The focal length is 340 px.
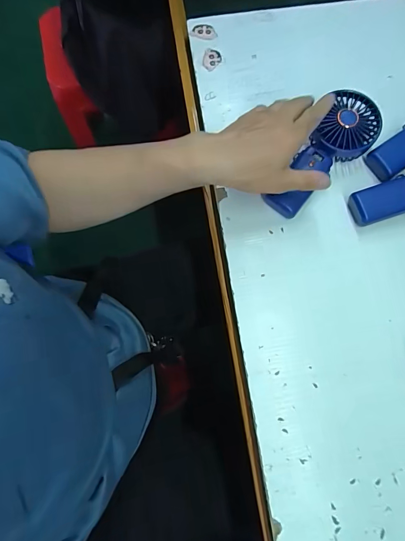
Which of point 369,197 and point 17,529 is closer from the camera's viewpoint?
point 17,529

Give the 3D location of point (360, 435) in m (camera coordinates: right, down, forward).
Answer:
(0.173, 0.177, 0.364)

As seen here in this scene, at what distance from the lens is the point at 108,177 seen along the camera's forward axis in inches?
13.61

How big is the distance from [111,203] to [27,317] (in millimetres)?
137

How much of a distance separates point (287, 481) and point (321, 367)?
120 mm

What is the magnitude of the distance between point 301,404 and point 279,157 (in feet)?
0.87

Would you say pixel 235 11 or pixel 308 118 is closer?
pixel 308 118

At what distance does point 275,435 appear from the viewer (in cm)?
36.8

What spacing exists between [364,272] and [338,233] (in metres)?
0.06

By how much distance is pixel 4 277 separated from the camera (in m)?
0.31

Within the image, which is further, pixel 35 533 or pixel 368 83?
pixel 368 83

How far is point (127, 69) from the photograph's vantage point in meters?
0.82

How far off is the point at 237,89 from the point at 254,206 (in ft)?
0.61

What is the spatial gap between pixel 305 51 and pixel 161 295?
450 millimetres

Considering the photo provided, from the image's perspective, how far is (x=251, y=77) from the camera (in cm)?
47.4

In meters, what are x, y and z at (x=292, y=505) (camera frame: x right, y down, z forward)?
(0.094, 0.238, 0.354)

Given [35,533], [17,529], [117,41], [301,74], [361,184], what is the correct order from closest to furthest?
[17,529]
[35,533]
[361,184]
[301,74]
[117,41]

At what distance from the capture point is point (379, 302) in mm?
393

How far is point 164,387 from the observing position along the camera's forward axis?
727 mm

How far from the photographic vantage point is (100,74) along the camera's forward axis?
33.52 inches

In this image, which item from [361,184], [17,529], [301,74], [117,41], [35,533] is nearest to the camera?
[17,529]

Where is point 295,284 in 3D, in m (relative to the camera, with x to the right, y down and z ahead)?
(0.114, 0.015, 0.402)

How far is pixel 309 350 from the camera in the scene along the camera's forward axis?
38.6 cm
